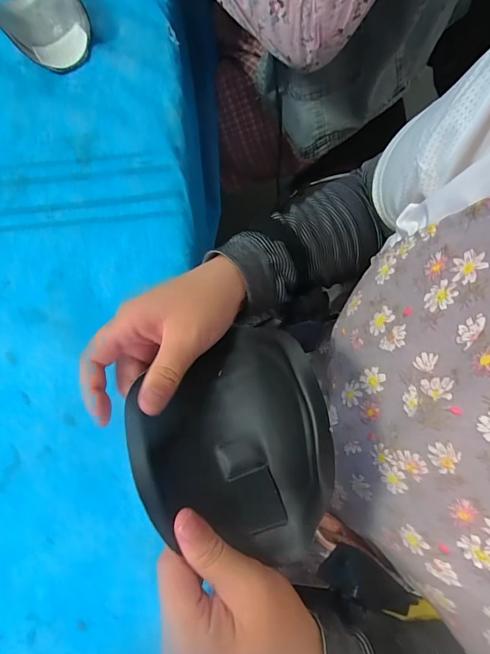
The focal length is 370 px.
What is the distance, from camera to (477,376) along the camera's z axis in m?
0.19

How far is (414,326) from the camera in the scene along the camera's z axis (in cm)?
22.9

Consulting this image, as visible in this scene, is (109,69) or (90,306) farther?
(109,69)

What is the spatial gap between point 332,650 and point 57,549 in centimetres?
22.6

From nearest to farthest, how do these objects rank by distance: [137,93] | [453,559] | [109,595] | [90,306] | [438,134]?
1. [453,559]
2. [438,134]
3. [109,595]
4. [90,306]
5. [137,93]

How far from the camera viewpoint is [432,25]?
0.58 metres

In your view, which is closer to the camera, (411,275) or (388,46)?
(411,275)

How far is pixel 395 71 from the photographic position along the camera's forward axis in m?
0.61

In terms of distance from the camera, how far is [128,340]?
24.8cm

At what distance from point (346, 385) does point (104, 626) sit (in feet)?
0.89

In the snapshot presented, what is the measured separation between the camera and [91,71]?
1.417 feet

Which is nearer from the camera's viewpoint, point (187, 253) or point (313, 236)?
point (313, 236)

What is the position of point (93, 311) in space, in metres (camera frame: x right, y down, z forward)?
(-0.148, -0.015, 0.360)

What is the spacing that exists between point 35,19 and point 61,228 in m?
0.27

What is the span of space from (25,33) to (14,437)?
43.8 cm

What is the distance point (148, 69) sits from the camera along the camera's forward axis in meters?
0.44

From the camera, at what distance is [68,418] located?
32.8 cm

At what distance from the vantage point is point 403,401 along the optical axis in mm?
235

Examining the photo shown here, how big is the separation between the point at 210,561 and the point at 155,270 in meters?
0.26

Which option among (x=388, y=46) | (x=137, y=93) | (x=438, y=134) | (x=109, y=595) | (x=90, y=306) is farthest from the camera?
(x=388, y=46)

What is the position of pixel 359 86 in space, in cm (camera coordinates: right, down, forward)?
(17.8, -37.7, 60.3)

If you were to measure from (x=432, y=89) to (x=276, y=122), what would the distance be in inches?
16.98

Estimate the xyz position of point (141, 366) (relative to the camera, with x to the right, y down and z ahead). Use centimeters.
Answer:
(-7.5, 2.9, 26.6)
